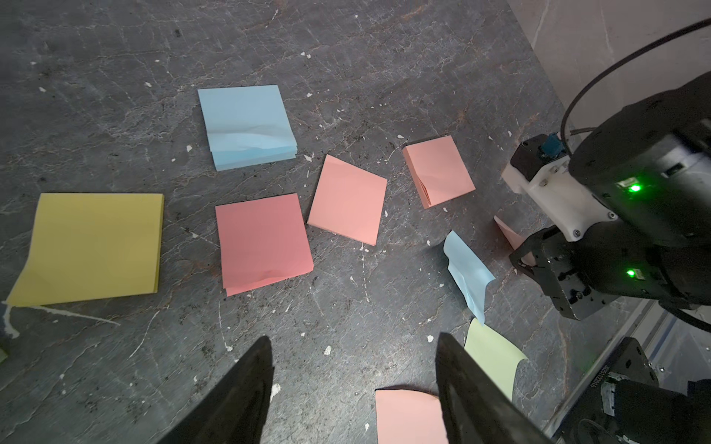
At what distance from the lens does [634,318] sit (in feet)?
1.271

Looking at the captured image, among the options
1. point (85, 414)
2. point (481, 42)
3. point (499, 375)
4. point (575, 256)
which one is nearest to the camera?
point (85, 414)

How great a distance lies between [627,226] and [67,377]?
0.391 meters

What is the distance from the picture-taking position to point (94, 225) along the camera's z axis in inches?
7.48

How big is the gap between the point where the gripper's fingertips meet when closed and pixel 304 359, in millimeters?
150

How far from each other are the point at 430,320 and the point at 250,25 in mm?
371

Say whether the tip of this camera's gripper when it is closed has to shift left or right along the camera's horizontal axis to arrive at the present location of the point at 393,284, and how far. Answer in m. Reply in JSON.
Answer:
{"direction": "right", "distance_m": 0.041}

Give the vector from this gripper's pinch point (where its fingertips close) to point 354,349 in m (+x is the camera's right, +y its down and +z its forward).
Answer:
(0.000, 0.072, 0.141)

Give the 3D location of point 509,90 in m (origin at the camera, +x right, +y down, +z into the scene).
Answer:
(0.267, -0.196, 0.427)

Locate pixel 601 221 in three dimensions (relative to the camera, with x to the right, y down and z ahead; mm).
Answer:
(191, 7, 192)

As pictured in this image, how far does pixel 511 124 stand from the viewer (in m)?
0.405

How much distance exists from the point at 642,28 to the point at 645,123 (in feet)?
1.642

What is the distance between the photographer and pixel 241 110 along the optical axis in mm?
243

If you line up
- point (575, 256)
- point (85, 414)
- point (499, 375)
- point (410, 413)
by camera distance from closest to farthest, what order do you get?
point (85, 414)
point (575, 256)
point (410, 413)
point (499, 375)

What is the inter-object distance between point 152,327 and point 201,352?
4.0 centimetres

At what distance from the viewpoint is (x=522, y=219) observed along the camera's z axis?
14.13 inches

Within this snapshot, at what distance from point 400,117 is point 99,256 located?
326 millimetres

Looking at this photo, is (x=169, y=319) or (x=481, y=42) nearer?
(x=169, y=319)

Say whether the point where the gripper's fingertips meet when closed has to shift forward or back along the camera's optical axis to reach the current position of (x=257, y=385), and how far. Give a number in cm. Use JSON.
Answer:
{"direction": "back", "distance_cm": 1.8}

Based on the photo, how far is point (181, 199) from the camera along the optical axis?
219mm

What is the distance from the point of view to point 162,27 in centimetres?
25.0

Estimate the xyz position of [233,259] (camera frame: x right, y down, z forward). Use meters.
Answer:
(-0.103, 0.037, 0.211)

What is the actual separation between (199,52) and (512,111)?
453mm

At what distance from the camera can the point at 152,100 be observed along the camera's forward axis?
23.1cm

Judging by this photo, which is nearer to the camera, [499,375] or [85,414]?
[85,414]

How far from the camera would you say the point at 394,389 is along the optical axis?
0.239m

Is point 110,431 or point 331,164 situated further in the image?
point 331,164
